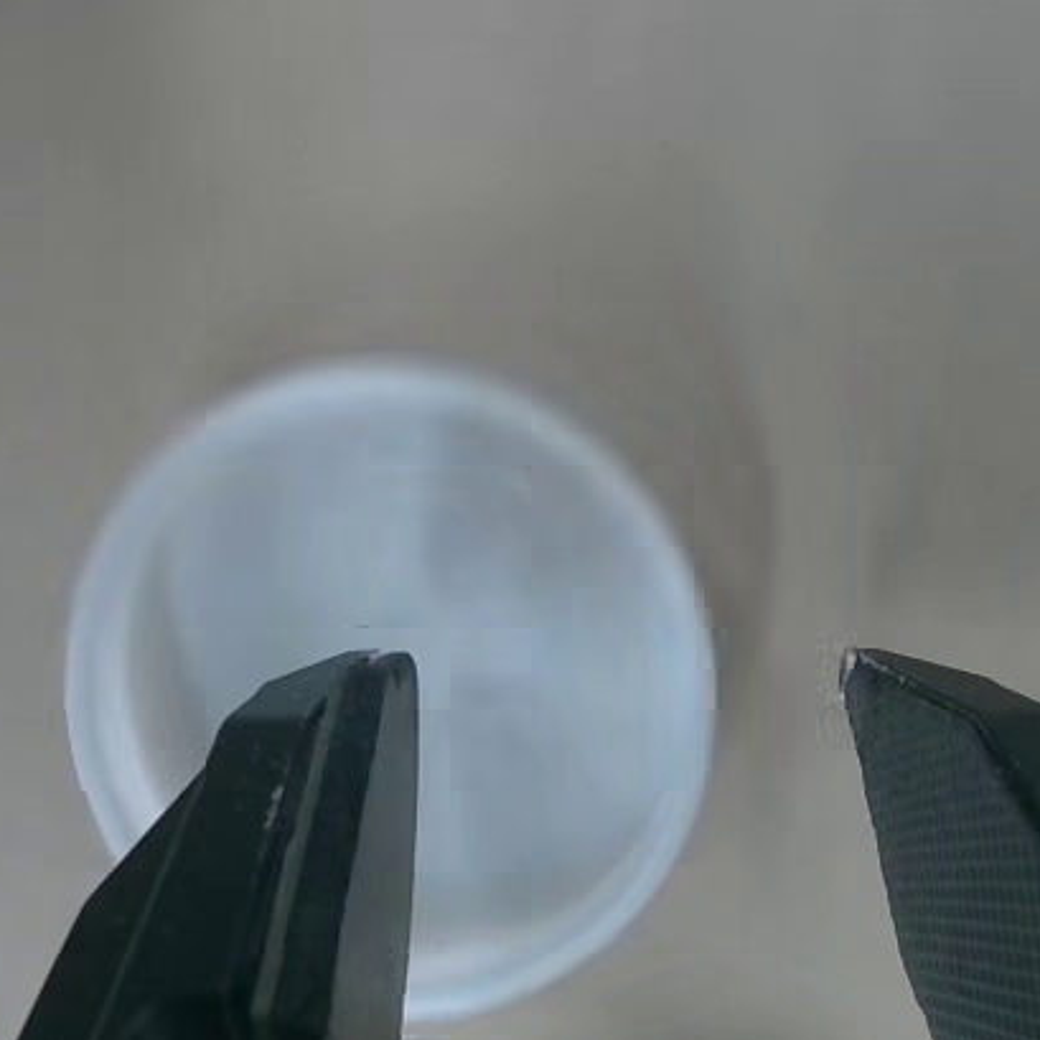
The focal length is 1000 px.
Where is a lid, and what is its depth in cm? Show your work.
Position in the image: (504, 741)
Opposite edges: (113, 511), (689, 831)
Span in pixels = sqrt((689 - 113)^2 + (831 - 511)^2) = 659 px
Real span: about 7.4 cm
Depth = focal length * real span / span in pixels = 1000 * 7.4 / 659 = 11.2 cm
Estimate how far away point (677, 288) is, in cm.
11.2
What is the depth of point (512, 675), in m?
0.113
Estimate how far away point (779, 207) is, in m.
0.111
